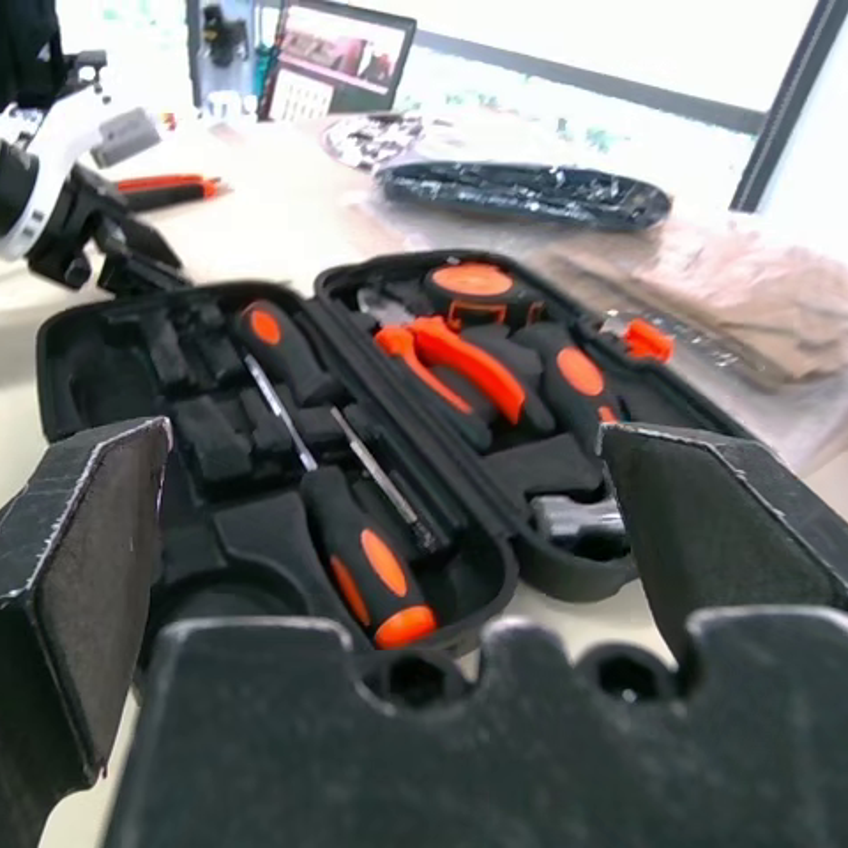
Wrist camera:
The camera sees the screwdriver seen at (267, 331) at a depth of 353 mm.
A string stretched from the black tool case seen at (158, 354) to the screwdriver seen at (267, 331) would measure 55 mm.
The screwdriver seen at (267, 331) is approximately 26 mm in width.
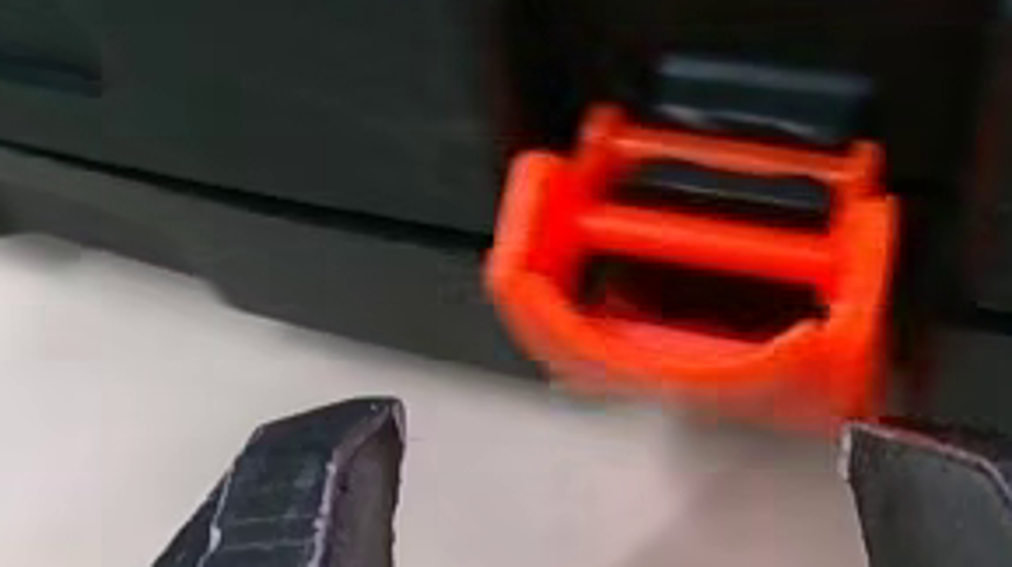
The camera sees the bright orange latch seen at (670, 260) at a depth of 101 mm.
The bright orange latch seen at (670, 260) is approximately 19 mm in width.
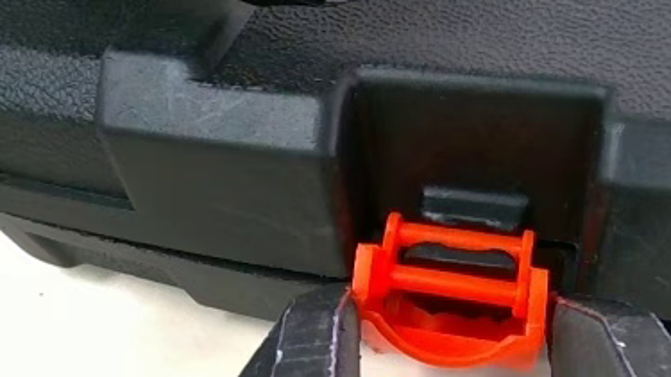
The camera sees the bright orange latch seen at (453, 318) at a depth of 109 mm.
